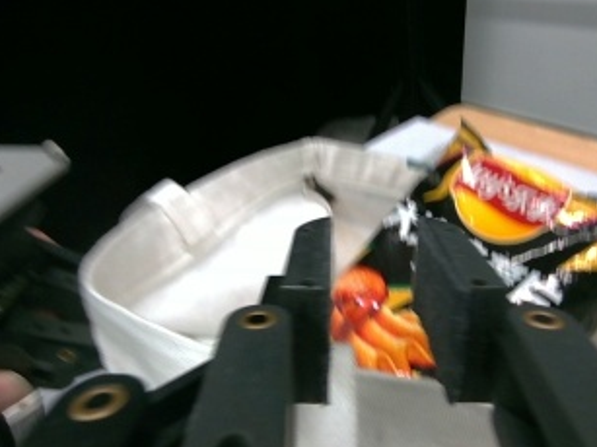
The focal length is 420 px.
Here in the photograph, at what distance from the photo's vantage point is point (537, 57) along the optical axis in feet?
4.395

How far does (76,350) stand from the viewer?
0.193m

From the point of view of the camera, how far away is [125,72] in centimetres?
112.7

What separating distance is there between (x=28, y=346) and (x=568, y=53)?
1561 mm

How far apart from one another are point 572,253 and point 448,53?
1329 mm

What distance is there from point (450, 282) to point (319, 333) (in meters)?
0.026

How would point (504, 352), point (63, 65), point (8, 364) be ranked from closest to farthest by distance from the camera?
point (504, 352)
point (8, 364)
point (63, 65)

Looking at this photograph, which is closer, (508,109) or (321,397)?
(321,397)

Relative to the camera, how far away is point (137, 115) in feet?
3.894

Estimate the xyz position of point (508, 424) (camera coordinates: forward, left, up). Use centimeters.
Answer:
(6.6, -3.4, -3.3)

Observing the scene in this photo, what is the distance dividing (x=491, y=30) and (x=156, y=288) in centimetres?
157.0

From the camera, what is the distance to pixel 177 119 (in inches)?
49.66

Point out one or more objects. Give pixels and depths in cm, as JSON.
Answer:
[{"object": "packet", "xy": [512, 220], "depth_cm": 22.2}]

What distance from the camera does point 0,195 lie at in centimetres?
18.7

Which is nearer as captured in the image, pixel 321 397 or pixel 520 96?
pixel 321 397

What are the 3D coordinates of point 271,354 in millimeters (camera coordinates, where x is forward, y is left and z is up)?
(62, 4, -19)

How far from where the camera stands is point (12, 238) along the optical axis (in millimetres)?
200

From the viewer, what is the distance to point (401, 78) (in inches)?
58.26
